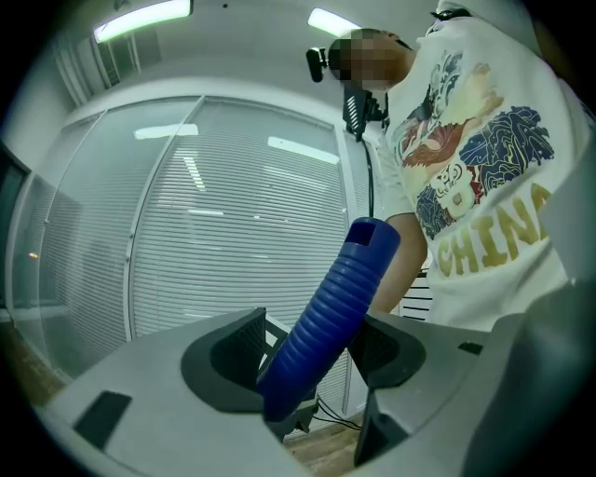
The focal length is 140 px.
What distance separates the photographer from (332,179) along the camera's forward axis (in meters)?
0.991

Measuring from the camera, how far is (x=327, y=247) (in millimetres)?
860

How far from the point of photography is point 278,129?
0.913 meters

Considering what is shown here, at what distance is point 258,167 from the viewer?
79.8cm

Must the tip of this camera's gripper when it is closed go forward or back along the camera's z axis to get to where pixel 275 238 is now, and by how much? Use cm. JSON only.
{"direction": "forward", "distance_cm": 64.2}

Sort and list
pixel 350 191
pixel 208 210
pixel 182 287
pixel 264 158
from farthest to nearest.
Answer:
pixel 350 191 > pixel 264 158 > pixel 208 210 > pixel 182 287

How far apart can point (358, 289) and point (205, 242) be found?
753mm

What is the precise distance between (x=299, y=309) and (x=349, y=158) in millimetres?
1261

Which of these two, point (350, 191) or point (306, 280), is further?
point (350, 191)

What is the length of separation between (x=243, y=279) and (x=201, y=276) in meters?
0.207

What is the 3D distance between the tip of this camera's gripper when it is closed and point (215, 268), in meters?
0.668

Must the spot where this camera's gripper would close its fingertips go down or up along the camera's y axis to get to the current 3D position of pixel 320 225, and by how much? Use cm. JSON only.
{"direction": "up", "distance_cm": 14.6}

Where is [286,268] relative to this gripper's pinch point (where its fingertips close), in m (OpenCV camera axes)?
(-0.092, 0.097, 0.633)

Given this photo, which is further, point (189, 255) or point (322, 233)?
point (322, 233)

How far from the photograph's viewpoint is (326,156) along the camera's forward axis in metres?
1.020

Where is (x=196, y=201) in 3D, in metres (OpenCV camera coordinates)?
(-0.566, -0.209, 0.635)

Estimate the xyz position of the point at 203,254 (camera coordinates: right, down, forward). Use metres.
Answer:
(-0.483, 0.069, 0.608)

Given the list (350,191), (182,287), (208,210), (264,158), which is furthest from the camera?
(350,191)

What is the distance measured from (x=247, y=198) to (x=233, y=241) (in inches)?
9.90

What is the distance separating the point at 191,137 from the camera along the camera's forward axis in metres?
0.671

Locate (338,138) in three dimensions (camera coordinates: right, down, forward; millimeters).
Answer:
(339, -955, 1121)

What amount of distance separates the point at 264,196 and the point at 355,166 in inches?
34.26

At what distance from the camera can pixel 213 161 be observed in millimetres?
704

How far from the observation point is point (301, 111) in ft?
3.373

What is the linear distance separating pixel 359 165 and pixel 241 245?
3.950ft

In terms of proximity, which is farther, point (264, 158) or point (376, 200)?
point (376, 200)

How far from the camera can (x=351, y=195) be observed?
1021mm
